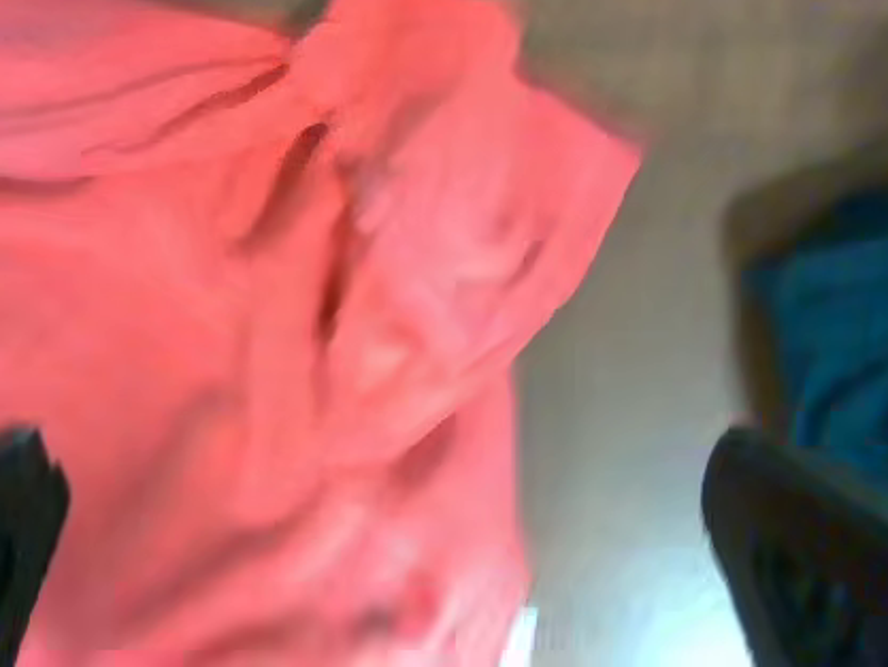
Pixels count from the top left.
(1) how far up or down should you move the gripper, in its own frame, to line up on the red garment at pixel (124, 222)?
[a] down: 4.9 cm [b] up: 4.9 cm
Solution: [a]
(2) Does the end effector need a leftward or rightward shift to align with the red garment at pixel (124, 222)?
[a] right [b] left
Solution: [b]
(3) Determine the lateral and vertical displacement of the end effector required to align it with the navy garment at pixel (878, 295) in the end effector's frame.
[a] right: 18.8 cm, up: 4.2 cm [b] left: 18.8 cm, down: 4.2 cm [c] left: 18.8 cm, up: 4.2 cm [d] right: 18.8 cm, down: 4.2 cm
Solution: [d]
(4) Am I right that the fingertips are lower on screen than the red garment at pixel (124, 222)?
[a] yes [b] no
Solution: [a]
